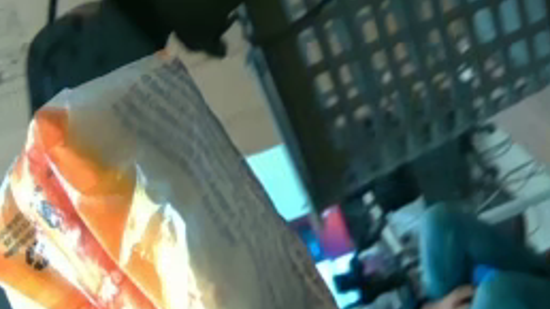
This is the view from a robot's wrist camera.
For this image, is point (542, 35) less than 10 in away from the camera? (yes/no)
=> No.
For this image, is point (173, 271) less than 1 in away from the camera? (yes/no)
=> No.
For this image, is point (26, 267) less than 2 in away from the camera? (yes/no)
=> No.
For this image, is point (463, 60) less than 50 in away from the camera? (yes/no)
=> Yes.
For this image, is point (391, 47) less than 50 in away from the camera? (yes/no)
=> Yes.
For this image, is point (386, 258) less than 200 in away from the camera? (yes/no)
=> Yes.
